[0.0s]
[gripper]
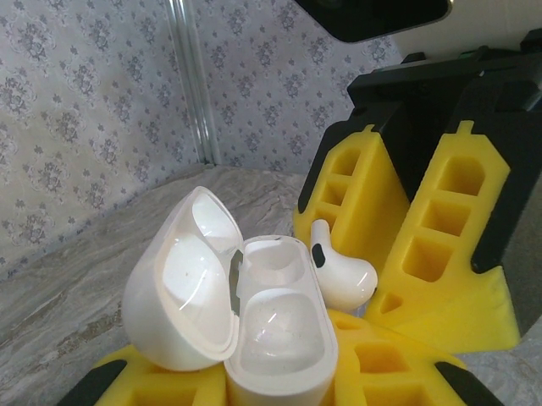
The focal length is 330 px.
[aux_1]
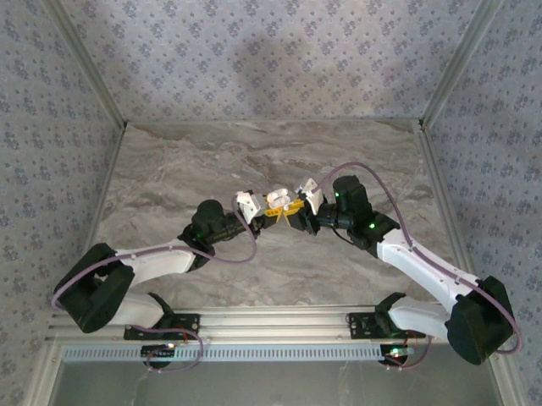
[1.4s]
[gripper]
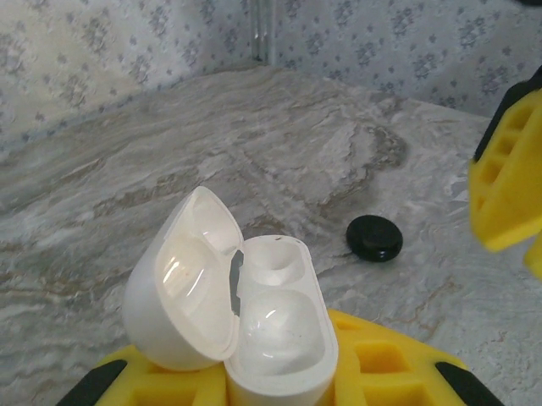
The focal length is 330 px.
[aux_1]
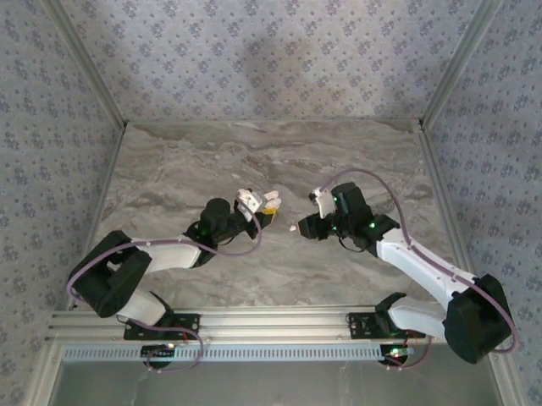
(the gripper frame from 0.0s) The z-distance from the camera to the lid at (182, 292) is 0.061 meters.
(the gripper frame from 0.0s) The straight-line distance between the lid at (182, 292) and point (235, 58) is 0.739 meters.
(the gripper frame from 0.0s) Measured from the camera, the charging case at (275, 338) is 0.065 meters away.
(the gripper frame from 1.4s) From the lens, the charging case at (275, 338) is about 0.063 meters away.
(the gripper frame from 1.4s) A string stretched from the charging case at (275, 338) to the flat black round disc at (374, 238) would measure 0.243 meters.
